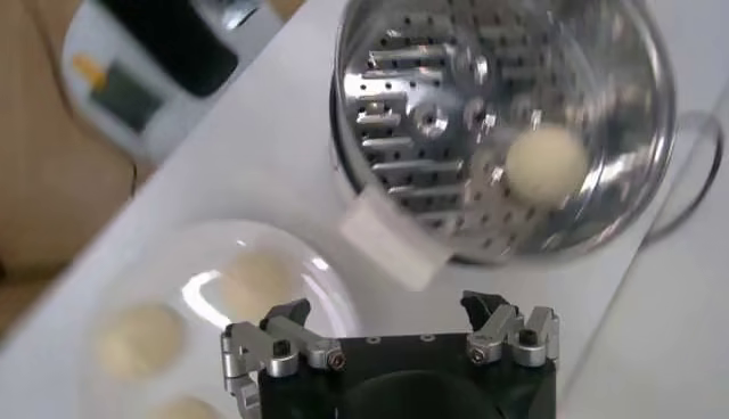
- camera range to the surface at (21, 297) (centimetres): 105
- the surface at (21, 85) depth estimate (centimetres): 111
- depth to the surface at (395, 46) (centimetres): 37
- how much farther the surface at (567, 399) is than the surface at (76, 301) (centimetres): 7
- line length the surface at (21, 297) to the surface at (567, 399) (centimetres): 136
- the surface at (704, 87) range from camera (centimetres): 59
